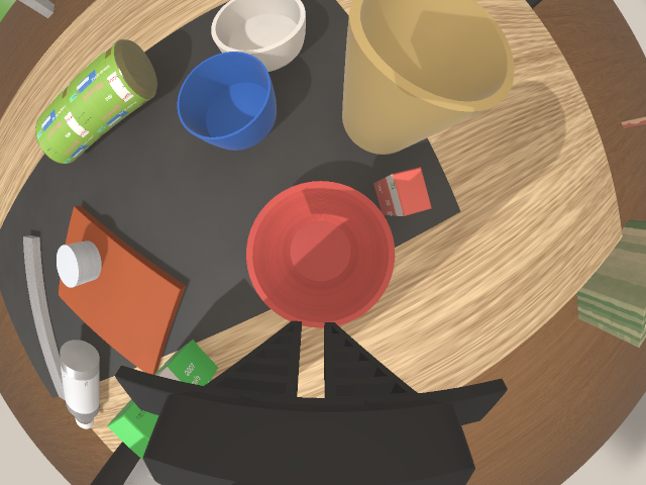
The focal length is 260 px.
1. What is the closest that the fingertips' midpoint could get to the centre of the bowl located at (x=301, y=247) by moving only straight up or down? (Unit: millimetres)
19
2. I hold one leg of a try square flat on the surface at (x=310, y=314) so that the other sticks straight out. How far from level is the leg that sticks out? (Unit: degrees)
39
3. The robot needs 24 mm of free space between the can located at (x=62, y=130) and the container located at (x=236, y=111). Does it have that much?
yes
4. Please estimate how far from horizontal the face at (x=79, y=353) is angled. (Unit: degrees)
90
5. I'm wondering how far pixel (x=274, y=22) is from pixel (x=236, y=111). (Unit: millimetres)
94
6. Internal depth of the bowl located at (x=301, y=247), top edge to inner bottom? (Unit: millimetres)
26
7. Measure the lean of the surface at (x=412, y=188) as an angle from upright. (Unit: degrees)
90
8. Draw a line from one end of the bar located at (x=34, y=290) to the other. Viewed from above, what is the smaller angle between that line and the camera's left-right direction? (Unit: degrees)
85
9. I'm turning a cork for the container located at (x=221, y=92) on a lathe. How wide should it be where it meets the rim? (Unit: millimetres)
64
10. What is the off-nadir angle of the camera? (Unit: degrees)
7
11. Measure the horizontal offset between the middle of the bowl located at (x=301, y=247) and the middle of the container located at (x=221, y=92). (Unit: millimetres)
129
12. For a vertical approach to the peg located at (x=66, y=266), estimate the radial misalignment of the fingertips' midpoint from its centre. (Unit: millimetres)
228
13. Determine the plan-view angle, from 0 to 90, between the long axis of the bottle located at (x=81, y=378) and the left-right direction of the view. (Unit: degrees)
63
